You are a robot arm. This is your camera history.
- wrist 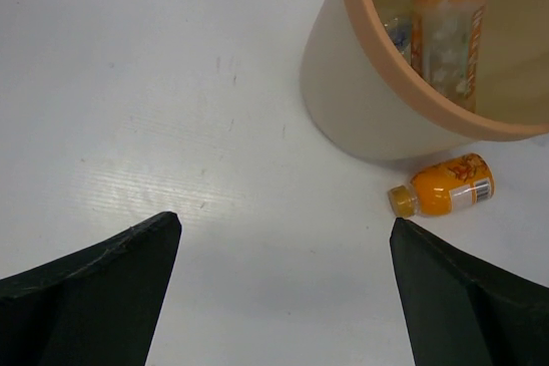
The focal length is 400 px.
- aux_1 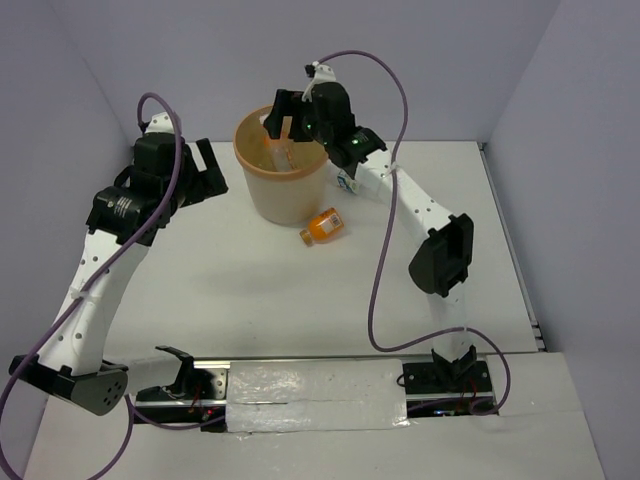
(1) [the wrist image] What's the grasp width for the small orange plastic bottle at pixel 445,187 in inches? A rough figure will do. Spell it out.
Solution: Two inches
